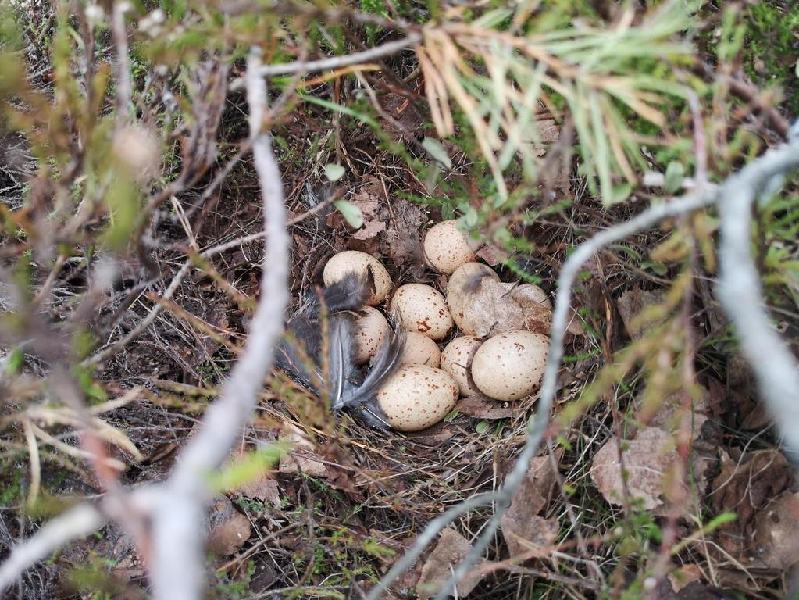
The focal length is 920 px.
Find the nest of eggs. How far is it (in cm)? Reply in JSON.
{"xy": [440, 377], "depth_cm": 59.7}
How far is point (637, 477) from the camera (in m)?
0.499
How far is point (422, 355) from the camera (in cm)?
62.0
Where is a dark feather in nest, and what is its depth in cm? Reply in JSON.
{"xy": [338, 344], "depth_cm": 61.6}
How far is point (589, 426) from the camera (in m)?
0.536
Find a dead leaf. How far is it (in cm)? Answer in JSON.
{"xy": [747, 494], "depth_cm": 48.0}
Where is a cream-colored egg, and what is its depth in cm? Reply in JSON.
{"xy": [417, 397], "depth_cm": 58.3}
